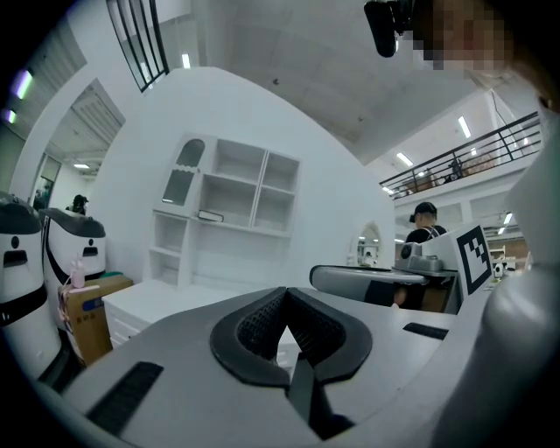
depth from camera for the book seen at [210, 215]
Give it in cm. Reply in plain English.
Its depth is about 78.4 centimetres.

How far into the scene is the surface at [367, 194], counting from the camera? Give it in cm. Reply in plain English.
Approximately 152.3 centimetres.

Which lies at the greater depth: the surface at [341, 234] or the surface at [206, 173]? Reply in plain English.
The surface at [341, 234] is deeper.

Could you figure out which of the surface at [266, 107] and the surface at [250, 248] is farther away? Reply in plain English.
I'd go with the surface at [266, 107].

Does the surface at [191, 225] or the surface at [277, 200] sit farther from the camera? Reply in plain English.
Farther: the surface at [277, 200]

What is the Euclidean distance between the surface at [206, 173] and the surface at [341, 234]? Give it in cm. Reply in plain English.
The distance is about 133.3 centimetres.

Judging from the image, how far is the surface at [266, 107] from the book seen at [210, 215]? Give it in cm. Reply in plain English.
They're about 144.9 centimetres apart.

